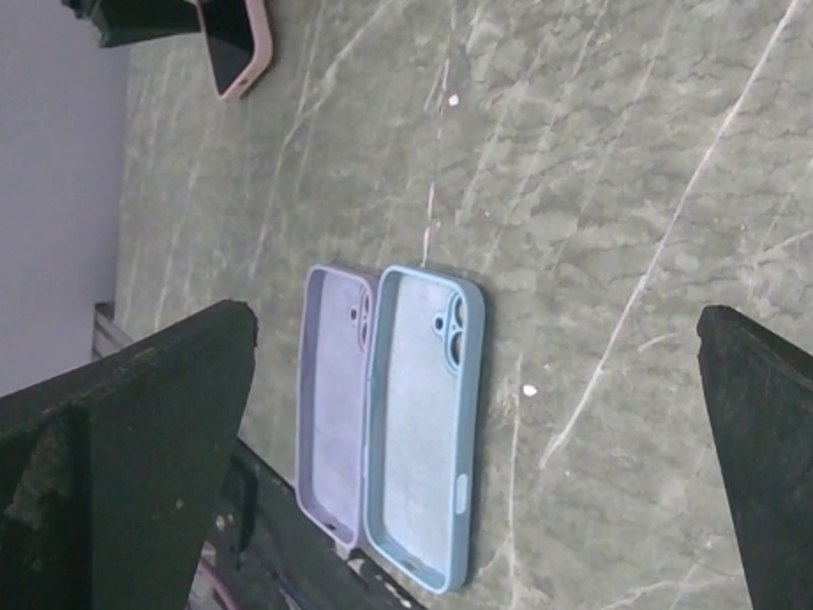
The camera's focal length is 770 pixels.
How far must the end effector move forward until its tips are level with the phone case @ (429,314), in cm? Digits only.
12.8
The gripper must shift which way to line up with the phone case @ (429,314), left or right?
left
